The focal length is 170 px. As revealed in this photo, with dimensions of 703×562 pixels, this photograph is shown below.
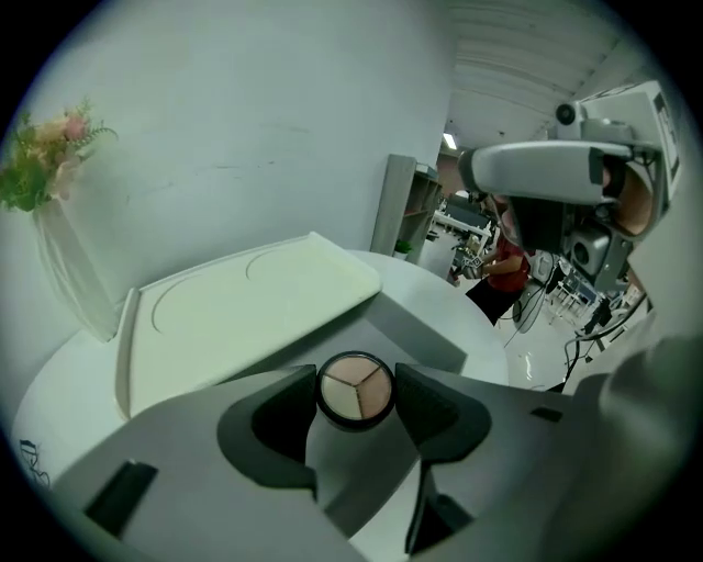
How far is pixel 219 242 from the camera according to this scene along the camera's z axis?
0.302 metres

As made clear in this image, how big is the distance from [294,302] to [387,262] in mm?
281

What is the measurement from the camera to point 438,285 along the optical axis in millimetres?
340

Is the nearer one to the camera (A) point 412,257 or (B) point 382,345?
(B) point 382,345

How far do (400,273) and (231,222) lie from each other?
0.391m

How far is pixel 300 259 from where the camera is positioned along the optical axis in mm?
196

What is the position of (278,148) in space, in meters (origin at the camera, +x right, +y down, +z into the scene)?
(-0.174, -0.310, 0.304)

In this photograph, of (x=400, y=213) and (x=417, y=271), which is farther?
(x=400, y=213)

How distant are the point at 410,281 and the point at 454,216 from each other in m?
3.680

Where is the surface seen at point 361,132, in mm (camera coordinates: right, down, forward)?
(29, -527, 464)

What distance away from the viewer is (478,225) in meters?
2.852

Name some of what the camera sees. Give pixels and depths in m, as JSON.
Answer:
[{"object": "round makeup compact", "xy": [355, 392], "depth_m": 0.096}]

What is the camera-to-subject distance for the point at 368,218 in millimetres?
768

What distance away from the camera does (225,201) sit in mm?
275

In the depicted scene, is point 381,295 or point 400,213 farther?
point 400,213

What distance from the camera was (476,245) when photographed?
299.2 cm

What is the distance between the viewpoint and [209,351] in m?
0.090

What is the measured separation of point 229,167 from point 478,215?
3933mm
